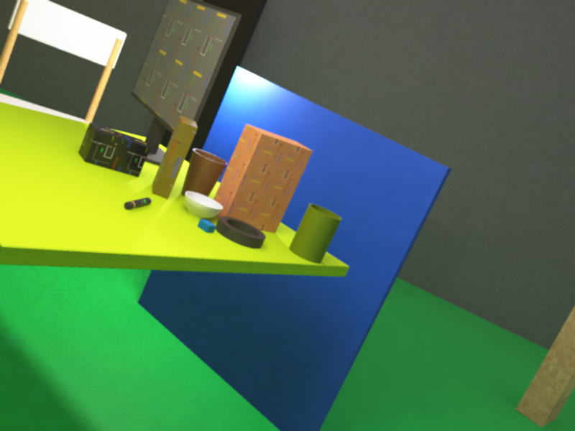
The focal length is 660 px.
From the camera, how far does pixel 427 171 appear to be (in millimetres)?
1805

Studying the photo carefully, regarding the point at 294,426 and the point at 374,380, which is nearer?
the point at 294,426

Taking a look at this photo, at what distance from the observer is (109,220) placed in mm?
1184

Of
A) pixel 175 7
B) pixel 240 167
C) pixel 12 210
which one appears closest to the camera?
pixel 12 210

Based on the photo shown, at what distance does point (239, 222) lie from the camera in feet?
4.87

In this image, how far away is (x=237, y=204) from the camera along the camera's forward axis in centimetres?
151.9

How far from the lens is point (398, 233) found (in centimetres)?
183.7

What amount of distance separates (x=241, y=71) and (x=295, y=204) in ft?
1.70

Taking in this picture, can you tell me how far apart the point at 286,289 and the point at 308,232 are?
0.57 metres

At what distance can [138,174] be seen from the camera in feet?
5.13

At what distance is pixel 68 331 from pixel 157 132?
0.69 metres

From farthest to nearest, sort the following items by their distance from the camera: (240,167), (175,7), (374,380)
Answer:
(374,380) → (175,7) → (240,167)

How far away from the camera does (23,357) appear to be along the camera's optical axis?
1789 mm

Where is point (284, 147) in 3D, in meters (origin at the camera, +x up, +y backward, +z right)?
(0.157, -1.531, -0.006)

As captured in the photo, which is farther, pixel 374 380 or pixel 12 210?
pixel 374 380

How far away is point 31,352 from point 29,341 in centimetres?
5.6

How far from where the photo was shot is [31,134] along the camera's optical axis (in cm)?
151.4

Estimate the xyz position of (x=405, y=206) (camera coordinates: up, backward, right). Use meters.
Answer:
(0.025, -1.832, 0.326)

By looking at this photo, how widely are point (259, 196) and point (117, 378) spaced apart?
0.74 m

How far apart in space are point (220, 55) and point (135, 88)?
0.55 meters

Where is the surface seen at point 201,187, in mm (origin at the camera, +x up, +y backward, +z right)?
(65, -1571, -203)

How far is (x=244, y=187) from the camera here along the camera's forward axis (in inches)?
59.37
